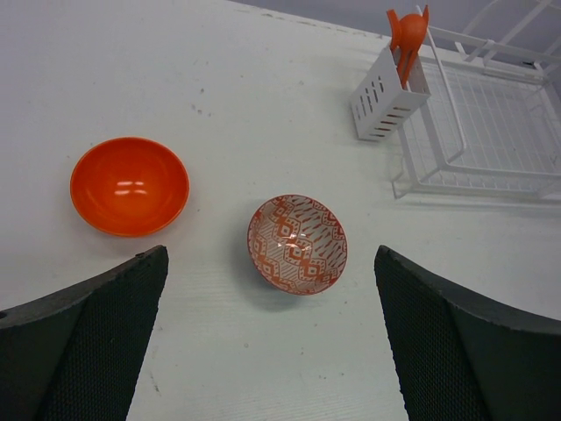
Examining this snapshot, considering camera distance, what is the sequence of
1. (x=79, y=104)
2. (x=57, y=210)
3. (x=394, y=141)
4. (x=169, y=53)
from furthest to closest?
(x=394, y=141)
(x=169, y=53)
(x=79, y=104)
(x=57, y=210)

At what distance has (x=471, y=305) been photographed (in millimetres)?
80

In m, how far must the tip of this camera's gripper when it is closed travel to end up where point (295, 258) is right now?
0.274

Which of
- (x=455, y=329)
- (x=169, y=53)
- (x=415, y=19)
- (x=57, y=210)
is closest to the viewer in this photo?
(x=455, y=329)

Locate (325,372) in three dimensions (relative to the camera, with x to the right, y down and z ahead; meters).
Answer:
(0.045, 0.180, 0.386)

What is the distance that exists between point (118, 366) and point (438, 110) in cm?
65.6

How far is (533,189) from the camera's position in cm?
61.3

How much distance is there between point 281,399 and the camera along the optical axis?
36.0 centimetres

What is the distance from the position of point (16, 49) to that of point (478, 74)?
0.781m

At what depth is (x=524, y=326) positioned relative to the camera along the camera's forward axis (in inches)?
2.40

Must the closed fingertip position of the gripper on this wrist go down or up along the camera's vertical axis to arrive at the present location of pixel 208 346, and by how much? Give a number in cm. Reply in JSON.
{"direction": "down", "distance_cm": 11.6}

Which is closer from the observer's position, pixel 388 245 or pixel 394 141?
pixel 388 245

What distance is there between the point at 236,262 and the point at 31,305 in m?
0.316

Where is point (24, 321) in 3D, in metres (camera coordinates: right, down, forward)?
(-0.059, 0.024, 0.076)

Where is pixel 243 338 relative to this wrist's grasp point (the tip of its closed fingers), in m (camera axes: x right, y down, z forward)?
(-0.039, 0.113, 0.225)

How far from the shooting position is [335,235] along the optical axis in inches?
16.08

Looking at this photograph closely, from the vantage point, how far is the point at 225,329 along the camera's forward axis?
14.60 inches

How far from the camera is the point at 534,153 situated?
2.191 ft

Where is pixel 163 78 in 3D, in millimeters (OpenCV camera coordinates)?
(-171, -187, 473)

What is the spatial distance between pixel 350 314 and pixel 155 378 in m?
0.229

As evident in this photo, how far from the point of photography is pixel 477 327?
0.066 metres

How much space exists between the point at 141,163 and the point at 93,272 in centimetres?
12.5

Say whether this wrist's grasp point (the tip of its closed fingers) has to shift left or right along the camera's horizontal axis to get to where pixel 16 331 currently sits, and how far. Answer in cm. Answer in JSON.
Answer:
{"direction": "left", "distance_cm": 4.9}

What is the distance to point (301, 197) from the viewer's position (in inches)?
15.97

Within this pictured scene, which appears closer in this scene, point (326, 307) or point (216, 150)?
point (326, 307)

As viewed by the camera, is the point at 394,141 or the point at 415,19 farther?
the point at 394,141

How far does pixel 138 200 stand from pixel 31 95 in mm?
195
